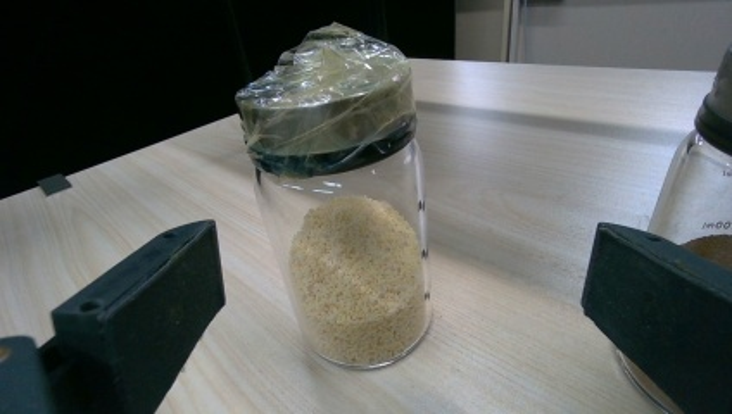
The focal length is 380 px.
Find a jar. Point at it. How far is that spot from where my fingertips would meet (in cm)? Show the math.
Where the fingertips would meet: pixel (395, 229), depth ≈ 11.2 cm
Jar: pixel (328, 112), depth ≈ 9.7 cm
Ahead = object depth − fingertip depth = 9.7 − 11.2 = -1.5 cm
Right of the fingertips ≈ -1.8 cm
Down from the fingertips ≈ -3.1 cm
Straight-line distance = √(ahead² + right² + down²) = √((-1.5)² + (-1.8)² + (-3.1)²) = 3.9 cm
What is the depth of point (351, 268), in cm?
12.3
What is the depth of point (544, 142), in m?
0.305
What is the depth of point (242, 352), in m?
0.166
